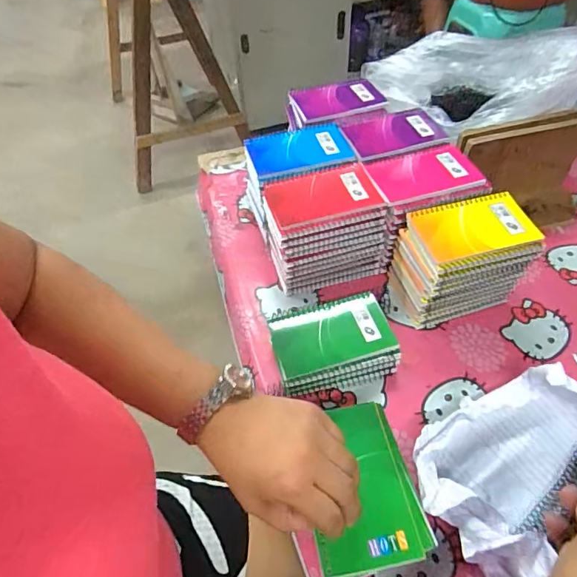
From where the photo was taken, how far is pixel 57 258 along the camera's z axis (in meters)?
0.394

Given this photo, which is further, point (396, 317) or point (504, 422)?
point (396, 317)

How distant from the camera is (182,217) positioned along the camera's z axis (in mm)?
1802

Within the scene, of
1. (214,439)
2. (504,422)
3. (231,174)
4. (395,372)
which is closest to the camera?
(214,439)

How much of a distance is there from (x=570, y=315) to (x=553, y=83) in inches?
12.10

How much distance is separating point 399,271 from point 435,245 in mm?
71

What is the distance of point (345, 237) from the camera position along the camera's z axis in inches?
22.19

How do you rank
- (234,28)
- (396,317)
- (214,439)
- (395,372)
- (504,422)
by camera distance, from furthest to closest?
(234,28) > (396,317) > (395,372) > (504,422) > (214,439)

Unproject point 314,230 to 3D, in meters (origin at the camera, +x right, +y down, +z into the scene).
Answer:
(0.031, -0.068, 0.542)

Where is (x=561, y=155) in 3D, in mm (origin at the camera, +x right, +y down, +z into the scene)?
(393, -190, 653)

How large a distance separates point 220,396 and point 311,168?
1.149ft

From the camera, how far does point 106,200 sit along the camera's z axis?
187.0 cm

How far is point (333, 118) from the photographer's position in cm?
67.1

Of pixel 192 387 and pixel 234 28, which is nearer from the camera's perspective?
pixel 192 387

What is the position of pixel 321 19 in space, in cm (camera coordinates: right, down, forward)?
(12.7, -101.6, 176.1)

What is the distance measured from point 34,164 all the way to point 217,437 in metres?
1.954

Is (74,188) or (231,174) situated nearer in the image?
(231,174)

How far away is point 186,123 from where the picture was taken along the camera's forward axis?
65.72 inches

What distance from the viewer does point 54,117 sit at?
2108 millimetres

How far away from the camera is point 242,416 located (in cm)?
34.5

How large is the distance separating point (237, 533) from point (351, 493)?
20.4 centimetres

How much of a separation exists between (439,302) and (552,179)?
12.51 inches

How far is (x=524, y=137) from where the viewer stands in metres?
0.605
